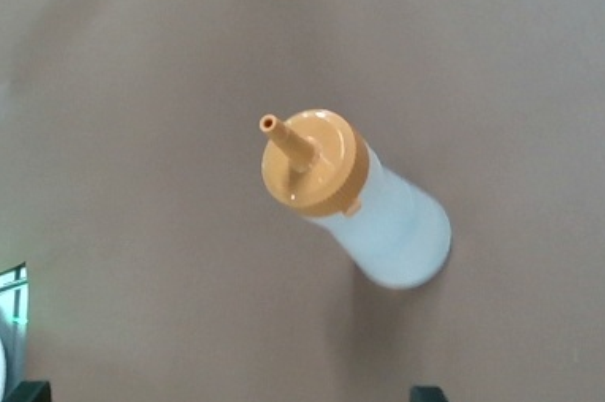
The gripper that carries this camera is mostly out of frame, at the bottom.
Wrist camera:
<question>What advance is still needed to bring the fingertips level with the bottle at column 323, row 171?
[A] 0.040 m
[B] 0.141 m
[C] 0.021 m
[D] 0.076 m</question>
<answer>[B] 0.141 m</answer>
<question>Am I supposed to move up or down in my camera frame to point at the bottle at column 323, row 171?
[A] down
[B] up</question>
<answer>[B] up</answer>
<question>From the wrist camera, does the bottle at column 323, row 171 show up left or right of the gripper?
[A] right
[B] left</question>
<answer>[A] right</answer>
